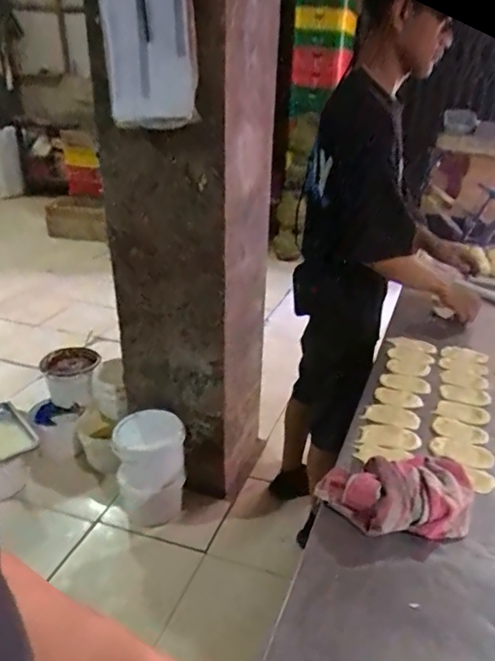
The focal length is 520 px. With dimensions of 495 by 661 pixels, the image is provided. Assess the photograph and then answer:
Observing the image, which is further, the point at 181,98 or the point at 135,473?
the point at 135,473

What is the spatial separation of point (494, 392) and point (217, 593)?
42.99 inches

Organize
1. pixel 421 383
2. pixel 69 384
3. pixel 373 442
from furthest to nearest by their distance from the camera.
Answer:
pixel 69 384, pixel 421 383, pixel 373 442

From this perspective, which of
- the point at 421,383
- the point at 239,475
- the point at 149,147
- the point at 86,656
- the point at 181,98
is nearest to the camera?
the point at 86,656

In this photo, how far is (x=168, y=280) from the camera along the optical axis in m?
1.671

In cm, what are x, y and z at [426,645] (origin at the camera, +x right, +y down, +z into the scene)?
(19.6, 34.6, 52.9)

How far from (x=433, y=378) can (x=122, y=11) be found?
3.801 ft

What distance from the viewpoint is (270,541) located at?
5.548 feet

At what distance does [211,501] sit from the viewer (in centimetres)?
196.6

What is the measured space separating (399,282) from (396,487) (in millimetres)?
749

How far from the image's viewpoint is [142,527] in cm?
178.4

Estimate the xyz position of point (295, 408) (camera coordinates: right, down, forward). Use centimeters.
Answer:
(17.1, 28.1, 182.8)

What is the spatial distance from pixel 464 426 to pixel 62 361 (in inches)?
70.72

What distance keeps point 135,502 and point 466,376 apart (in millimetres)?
1289

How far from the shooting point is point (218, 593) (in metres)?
1.591

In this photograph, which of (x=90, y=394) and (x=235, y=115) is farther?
(x=90, y=394)

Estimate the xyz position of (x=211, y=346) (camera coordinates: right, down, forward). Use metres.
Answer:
(-0.112, 0.054, 1.640)

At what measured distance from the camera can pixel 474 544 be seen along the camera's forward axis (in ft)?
2.122

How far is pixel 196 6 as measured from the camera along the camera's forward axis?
51.60 inches

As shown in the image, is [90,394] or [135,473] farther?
[90,394]

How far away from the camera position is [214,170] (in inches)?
58.77

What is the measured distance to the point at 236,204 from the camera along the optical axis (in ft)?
5.165

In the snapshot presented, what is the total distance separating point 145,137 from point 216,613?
143.1cm
